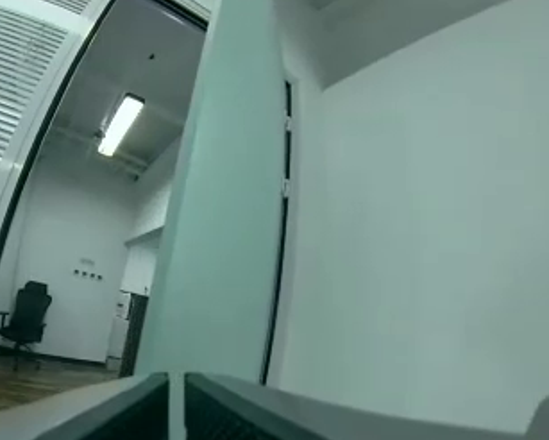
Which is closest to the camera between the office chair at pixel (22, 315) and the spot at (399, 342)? The spot at (399, 342)
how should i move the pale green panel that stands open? swing it gently on its hinges
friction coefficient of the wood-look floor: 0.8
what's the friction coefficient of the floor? 0.8
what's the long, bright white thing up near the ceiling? it's a ceiling light.
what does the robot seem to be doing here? it seems to be moving through or near an open doorway.
